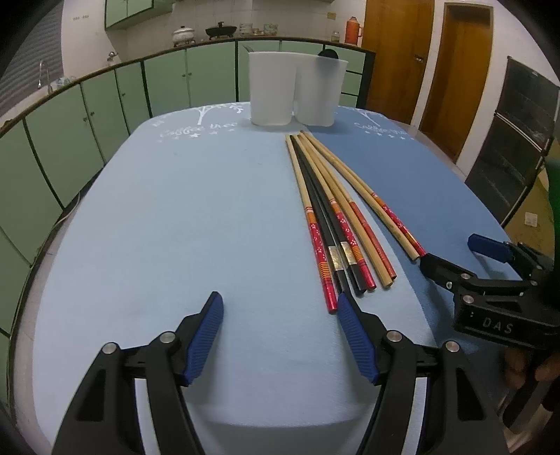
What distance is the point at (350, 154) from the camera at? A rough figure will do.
26 centimeters or so.
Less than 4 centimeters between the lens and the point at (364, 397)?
no
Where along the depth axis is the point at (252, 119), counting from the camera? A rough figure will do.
I'd estimate 30 centimeters.
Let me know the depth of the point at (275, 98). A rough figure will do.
27 centimeters from the camera.
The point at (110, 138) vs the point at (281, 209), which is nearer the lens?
That would be the point at (281, 209).
